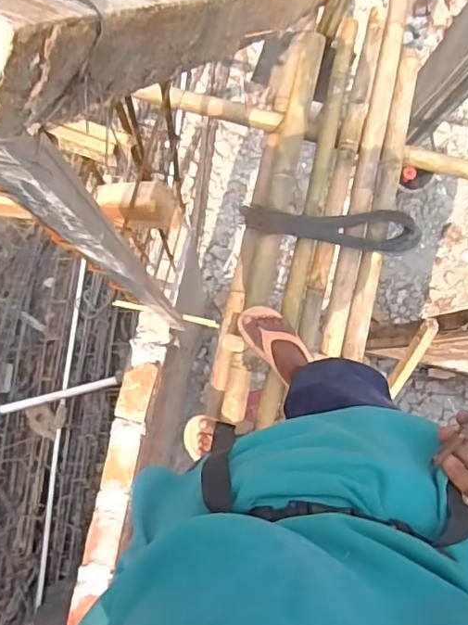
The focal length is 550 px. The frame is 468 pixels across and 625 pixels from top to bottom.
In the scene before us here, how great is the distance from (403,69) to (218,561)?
1368 millimetres

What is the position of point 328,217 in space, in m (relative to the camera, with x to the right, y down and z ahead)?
(0.236, -0.235, 1.364)

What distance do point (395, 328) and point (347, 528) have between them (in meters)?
2.072

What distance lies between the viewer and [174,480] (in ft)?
1.894

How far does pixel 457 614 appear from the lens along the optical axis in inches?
12.74

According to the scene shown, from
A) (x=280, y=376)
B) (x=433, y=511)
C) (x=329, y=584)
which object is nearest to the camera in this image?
(x=329, y=584)

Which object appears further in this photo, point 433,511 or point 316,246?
point 316,246

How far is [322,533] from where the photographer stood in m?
0.385

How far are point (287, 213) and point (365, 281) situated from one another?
25.7cm

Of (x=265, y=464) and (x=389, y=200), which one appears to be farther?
(x=389, y=200)

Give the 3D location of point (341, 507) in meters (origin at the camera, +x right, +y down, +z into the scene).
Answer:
(0.086, 0.156, 0.435)

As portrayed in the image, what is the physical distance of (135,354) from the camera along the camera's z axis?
4.679ft

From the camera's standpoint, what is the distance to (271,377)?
133.4 cm

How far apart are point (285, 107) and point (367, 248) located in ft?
1.377

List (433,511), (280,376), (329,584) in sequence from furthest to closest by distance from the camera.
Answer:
(280,376) > (433,511) > (329,584)

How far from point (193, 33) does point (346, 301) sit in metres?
1.075

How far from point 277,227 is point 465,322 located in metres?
0.718

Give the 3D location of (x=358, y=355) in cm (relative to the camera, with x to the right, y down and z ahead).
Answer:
(31.0, 10.7, 135.9)

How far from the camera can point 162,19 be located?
0.284 m

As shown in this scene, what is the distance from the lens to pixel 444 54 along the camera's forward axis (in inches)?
88.72

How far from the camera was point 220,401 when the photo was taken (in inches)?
55.41

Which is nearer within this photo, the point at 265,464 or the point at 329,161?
the point at 265,464

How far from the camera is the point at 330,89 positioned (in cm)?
138.0
